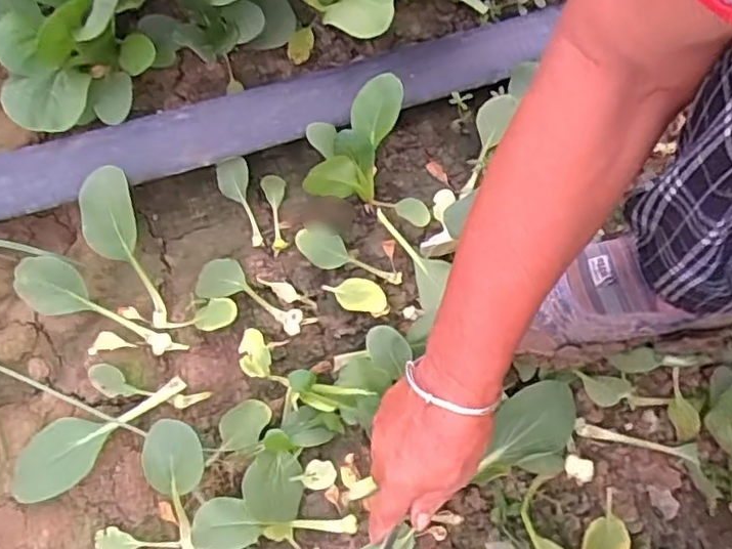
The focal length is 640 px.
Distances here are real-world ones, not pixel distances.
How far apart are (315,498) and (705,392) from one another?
332 mm

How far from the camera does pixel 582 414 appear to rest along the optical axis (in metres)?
0.534

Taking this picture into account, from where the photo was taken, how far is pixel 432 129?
0.634 metres

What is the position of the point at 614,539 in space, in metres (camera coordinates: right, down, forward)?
(0.189, 0.201, 0.493)

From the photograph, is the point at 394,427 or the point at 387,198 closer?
the point at 394,427

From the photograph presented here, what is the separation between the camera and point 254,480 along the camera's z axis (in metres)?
0.507

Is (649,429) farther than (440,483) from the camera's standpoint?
Yes

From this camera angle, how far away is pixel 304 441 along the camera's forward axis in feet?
1.748

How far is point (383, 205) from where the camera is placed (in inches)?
23.17

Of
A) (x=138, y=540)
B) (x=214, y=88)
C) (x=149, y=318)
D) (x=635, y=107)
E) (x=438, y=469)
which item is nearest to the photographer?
(x=635, y=107)

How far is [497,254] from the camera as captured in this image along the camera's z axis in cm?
38.1

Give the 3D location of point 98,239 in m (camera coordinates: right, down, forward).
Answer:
(-0.225, -0.030, 0.531)

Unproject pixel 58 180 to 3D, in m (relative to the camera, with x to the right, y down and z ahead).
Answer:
(-0.263, -0.080, 0.540)

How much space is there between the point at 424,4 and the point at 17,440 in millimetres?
569

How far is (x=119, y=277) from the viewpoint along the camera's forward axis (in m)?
0.581

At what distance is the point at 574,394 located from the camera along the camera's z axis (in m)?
0.534

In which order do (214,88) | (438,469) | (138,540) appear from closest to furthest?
1. (438,469)
2. (138,540)
3. (214,88)

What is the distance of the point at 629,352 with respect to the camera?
0.533 meters

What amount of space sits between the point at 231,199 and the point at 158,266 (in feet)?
0.303

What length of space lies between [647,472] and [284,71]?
49.3 cm

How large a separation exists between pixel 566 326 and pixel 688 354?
99mm

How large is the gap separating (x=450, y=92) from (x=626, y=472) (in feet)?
1.212

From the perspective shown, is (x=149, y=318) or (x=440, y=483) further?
(x=149, y=318)
